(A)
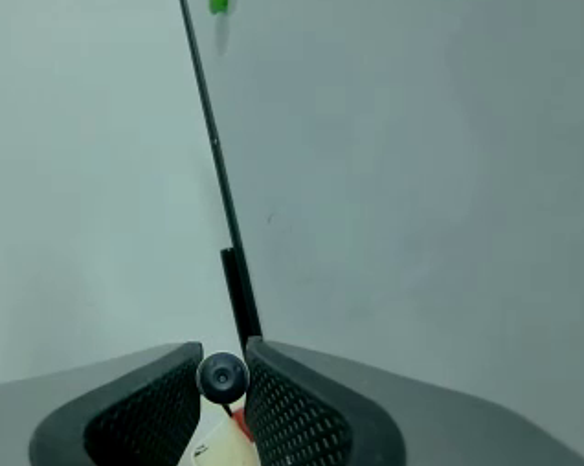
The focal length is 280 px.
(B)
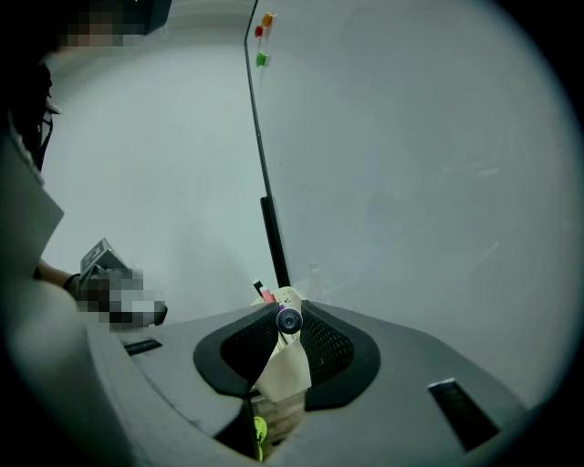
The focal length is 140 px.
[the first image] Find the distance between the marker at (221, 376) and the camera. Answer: 9.6 centimetres
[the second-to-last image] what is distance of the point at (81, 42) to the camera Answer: 53.3 centimetres
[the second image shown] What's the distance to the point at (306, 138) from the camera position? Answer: 10.1 centimetres
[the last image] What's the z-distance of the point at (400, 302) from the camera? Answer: 5.6 centimetres
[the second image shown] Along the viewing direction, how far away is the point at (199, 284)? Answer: 54.3 centimetres
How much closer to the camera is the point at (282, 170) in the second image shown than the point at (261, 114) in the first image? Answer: 3.2 centimetres
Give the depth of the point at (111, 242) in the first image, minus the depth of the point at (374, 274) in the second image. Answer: 50.3 centimetres
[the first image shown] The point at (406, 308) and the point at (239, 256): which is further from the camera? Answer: the point at (239, 256)
